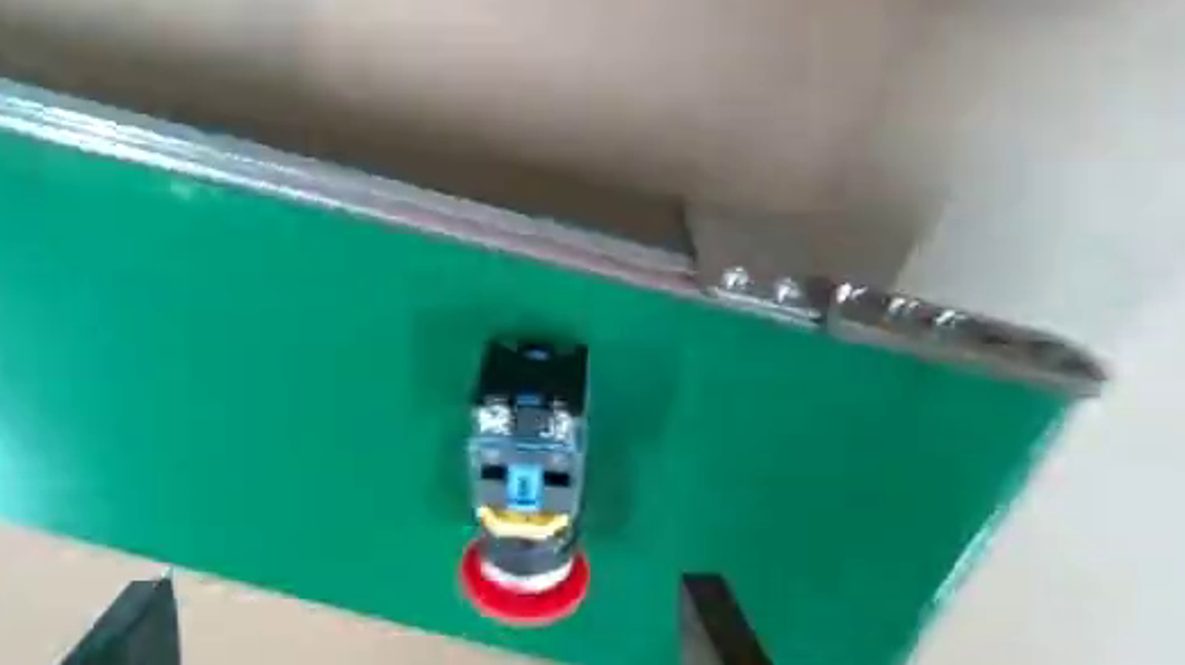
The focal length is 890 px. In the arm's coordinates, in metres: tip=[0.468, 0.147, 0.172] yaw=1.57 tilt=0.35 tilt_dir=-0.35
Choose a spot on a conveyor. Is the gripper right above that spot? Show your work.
Conveyor: pixel (210, 386)
Where the gripper would land: (498, 314)
Gap right in the picture ≈ -0.087 m
Gap up in the picture ≈ -0.028 m
Picture right, in the arm's axes = (cos(yaw), sin(yaw)) = (cos(1.57), sin(1.57)) = (0.001, 1.000)
Picture up, in the arm's axes = (-sin(yaw), cos(yaw)) = (-1.000, 0.001)
Move = gap right · picture right + gap up · picture up = -0.087 · (0.001, 1.000) + (-0.028) · (-1.000, 0.001) = (0.028, -0.087) m
Goal = tip + move = (0.468, 0.147) + (0.028, -0.087) = (0.496, 0.060) m
Distance to move = √(0.028² + (-0.087)²) = 0.091 m
Lined up (within 0.02 m)? 0.091 ≥ 0.02, so no
